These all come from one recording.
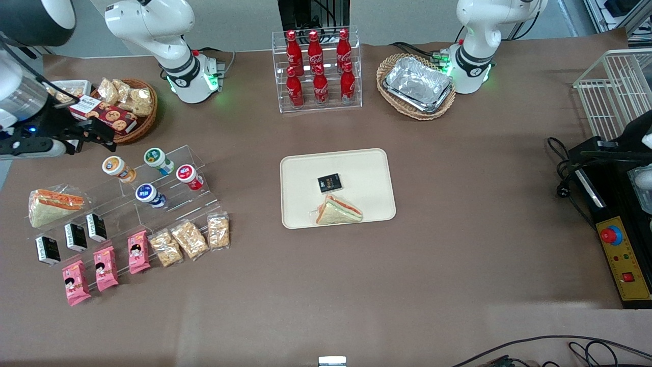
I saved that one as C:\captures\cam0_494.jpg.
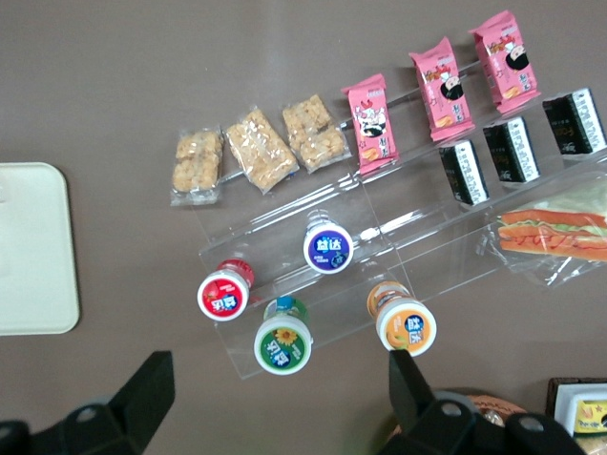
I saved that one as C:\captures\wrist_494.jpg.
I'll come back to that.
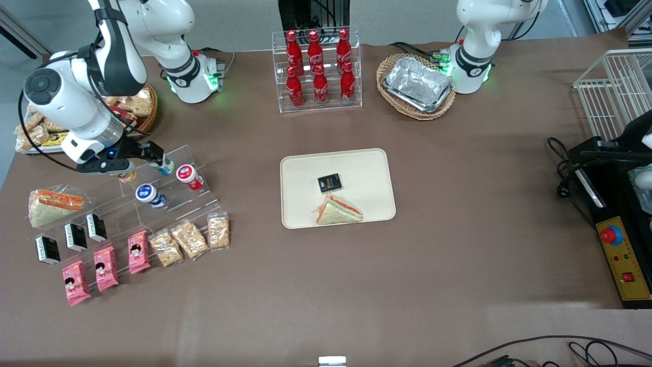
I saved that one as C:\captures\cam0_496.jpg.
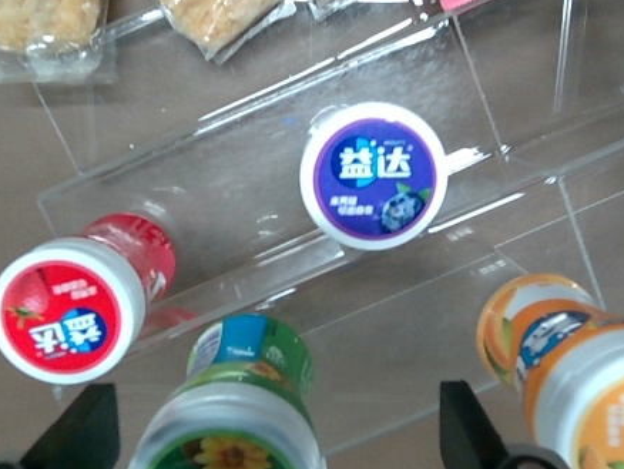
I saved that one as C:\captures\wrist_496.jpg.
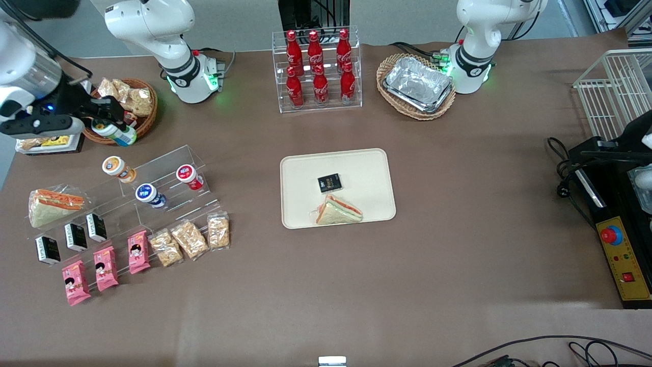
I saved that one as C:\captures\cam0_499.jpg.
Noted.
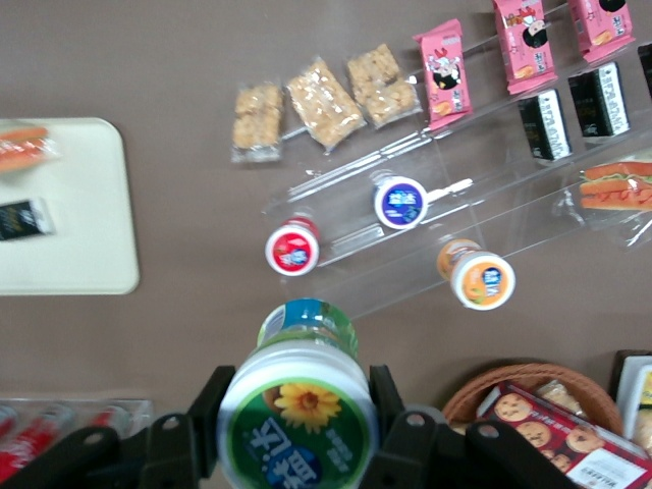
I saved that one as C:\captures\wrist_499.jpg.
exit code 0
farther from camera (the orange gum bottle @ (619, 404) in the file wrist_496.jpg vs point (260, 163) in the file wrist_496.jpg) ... point (260, 163) in the file wrist_496.jpg
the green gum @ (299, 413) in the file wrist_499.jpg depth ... 12.2 centimetres
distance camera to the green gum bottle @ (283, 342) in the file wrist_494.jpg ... 34.8 centimetres
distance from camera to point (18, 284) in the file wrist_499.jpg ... 62.4 centimetres
